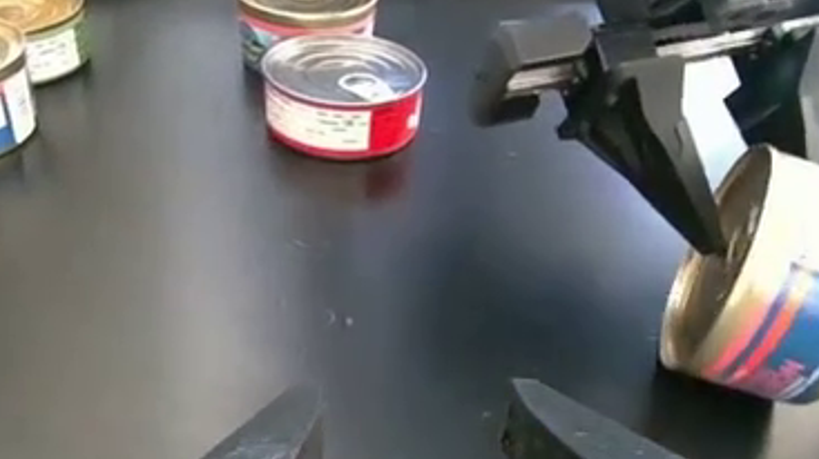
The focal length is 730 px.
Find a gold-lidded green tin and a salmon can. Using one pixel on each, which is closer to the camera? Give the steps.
Gold-lidded green tin: pixel (39, 5), depth ≈ 42.0 cm
Salmon can: pixel (340, 81), depth ≈ 37.1 cm
Depths: 37.1 < 42.0
Closer: salmon can
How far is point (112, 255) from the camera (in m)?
0.309
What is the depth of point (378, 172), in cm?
37.2
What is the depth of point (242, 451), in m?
0.080
